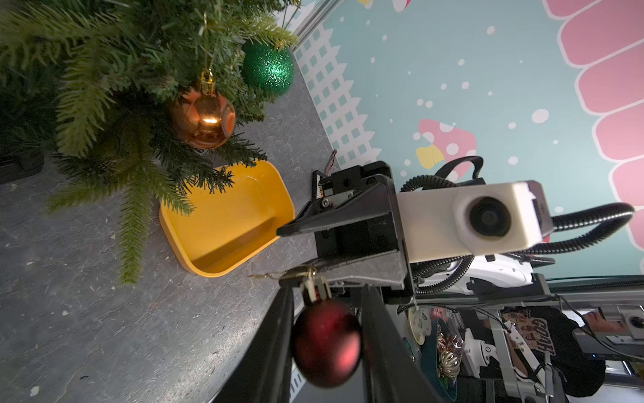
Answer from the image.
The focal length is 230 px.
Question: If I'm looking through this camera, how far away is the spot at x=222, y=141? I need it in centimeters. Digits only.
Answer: 17.4

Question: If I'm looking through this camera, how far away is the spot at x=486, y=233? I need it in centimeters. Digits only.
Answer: 12.8

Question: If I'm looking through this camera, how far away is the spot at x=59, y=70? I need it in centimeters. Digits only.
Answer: 12.9

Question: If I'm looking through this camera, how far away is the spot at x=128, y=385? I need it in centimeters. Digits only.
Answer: 29.7

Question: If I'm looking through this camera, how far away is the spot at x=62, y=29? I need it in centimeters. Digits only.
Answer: 13.0

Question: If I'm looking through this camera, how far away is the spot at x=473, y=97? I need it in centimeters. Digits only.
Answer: 61.4

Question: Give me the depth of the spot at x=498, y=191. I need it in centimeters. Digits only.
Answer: 12.0

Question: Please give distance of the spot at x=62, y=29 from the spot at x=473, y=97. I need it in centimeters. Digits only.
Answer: 75.7

